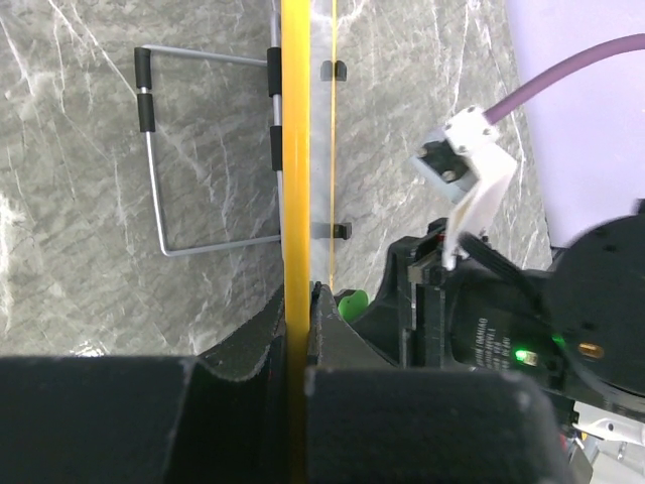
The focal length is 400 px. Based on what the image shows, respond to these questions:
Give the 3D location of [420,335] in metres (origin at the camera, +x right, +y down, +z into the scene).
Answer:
(0.056, 0.051, 0.220)

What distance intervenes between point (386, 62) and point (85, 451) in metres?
0.457

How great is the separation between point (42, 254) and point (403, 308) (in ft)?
0.777

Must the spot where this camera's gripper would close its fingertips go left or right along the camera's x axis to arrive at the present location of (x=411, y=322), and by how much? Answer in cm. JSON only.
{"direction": "right", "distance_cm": 5.6}

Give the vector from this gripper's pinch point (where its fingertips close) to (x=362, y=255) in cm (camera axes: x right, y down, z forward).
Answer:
(5.1, -0.6, 28.0)

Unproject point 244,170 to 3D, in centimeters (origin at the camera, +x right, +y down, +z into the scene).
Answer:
(-6.6, -6.3, 34.0)

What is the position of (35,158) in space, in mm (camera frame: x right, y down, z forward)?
(-185, -56, 253)

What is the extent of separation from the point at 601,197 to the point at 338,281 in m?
0.516

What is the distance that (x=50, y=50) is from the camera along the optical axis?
0.253m

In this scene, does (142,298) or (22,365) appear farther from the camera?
(142,298)

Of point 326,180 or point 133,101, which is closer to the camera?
point 133,101

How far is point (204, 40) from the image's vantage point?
309 millimetres

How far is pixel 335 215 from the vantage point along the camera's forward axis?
40.1cm

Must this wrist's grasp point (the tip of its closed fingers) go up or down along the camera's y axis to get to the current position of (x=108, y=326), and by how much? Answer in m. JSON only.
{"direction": "down", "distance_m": 0.042}

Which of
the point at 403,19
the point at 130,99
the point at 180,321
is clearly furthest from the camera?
the point at 403,19

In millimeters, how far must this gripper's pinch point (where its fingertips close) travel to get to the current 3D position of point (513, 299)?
115

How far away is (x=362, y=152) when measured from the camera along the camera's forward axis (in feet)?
1.364

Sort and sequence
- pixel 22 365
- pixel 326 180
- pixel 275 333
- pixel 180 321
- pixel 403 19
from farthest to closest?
pixel 403 19 → pixel 326 180 → pixel 180 321 → pixel 275 333 → pixel 22 365

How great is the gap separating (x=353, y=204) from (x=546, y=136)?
0.440 meters

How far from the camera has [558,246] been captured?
745mm

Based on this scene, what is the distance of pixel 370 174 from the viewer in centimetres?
42.5

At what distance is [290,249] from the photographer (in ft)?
0.321

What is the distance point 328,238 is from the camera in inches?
15.51

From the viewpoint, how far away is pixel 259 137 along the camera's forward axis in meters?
0.345

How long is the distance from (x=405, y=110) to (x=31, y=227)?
0.372 m

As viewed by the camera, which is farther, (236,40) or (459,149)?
(236,40)

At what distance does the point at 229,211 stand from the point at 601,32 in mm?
565
